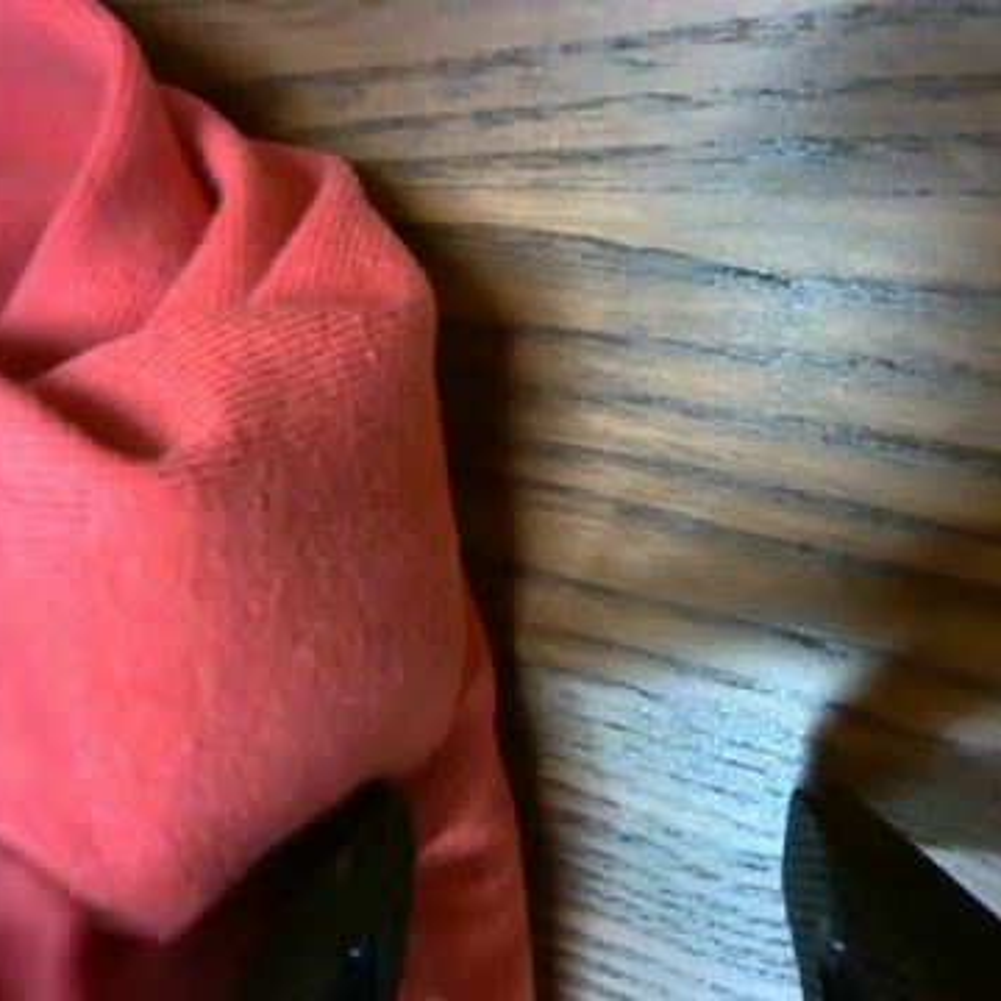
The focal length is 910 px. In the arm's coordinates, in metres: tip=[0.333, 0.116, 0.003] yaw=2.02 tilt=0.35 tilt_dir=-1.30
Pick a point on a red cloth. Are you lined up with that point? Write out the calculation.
Red cloth: pixel (93, 615)
Where the gripper would land: (633, 753)
Offset right in the picture: about -0.035 m
Offset up in the picture: about 0.031 m
Picture right, in the arm's axes = (cos(yaw), sin(yaw)) = (cos(2.02), sin(2.02)) = (-0.434, 0.901)
Picture up, in the arm's axes = (-sin(yaw), cos(yaw)) = (-0.901, -0.434)
Move = offset right * picture right + offset up * picture up = -0.035 * (-0.434, 0.901) + 0.031 * (-0.901, -0.434) = (-0.013, -0.045) m
Target = tip + move = (0.333, 0.116) + (-0.013, -0.045) = (0.320, 0.071) m
Distance to move = sqrt((-0.013)^2 + (-0.045)^2) = 0.047 m
Lined up (within 0.02 m)? 0.047 >= 0.02, so no
